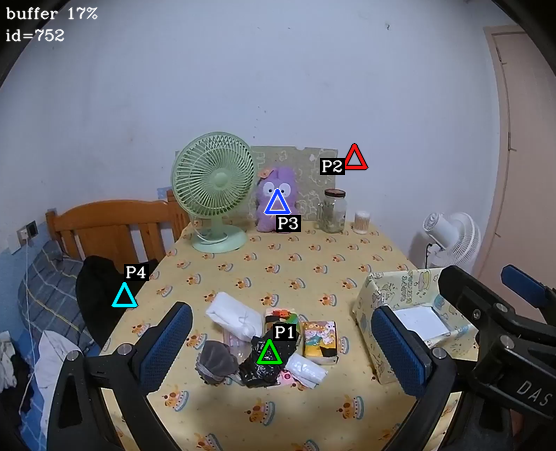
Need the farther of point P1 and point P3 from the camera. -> point P3
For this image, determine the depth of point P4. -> about 67.5 centimetres
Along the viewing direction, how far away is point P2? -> about 73.9 centimetres
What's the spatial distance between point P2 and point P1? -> about 71.5 centimetres
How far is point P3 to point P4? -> about 70.8 centimetres
